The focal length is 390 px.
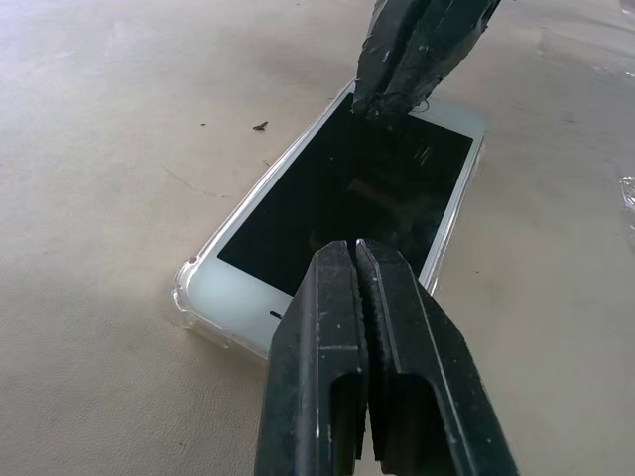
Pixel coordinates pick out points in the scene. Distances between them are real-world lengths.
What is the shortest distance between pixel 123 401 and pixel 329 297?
2.06 inches

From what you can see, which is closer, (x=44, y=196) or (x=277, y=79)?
(x=44, y=196)

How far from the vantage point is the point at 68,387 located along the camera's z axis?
0.274ft

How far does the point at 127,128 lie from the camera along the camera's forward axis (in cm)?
13.4

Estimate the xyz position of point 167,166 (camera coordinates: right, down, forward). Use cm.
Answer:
(-4.9, -2.4, 12.6)

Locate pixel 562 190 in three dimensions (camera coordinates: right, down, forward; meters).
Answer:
(0.093, -0.018, 0.147)

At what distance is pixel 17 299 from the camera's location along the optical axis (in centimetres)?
9.3

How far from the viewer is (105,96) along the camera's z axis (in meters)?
0.142

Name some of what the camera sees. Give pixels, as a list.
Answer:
- clear plastic phone case [187,297]

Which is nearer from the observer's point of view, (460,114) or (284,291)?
(284,291)

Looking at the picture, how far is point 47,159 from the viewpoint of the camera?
0.120 meters

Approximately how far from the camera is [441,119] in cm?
14.5

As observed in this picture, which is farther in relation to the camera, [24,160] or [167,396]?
[24,160]

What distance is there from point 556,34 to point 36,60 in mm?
275

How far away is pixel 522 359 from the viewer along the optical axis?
102 millimetres

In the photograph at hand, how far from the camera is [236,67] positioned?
0.531ft

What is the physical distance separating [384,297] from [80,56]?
16.0 cm

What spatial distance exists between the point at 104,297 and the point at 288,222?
52 mm
